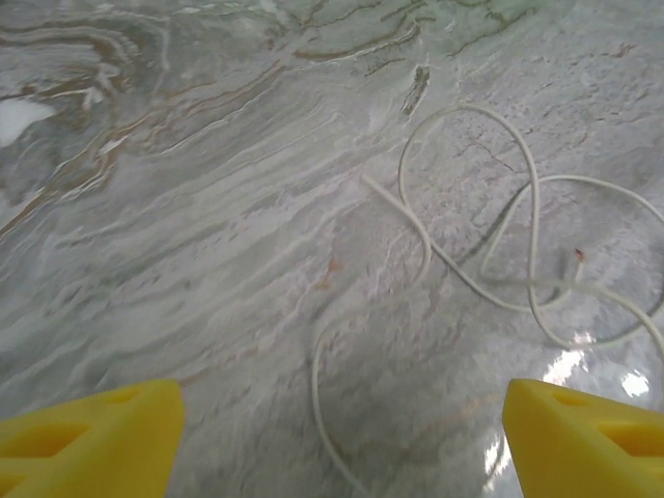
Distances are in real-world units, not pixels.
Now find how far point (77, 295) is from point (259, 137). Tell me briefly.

About 8 cm.

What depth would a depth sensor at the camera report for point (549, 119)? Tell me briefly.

It's about 16 cm away.

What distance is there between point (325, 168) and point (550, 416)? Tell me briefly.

Around 10 cm.

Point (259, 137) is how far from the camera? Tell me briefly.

15 cm or so.

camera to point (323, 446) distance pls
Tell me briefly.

It's roughly 12 cm from the lens.

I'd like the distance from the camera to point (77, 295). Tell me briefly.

About 13 cm.

